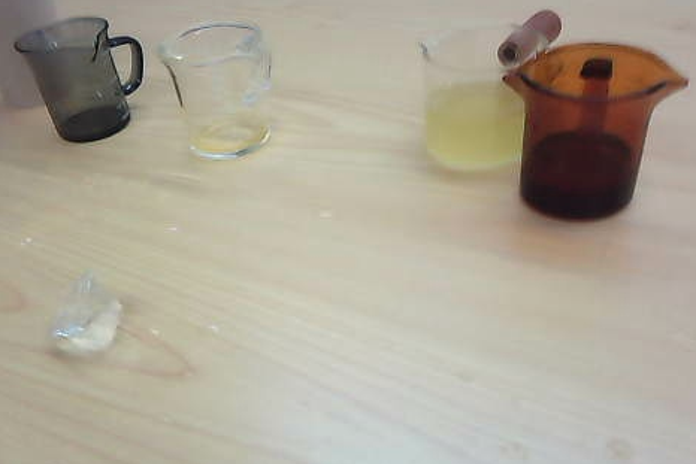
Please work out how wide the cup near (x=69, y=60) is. about 7.7 centimetres
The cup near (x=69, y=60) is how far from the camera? about 41.0 centimetres
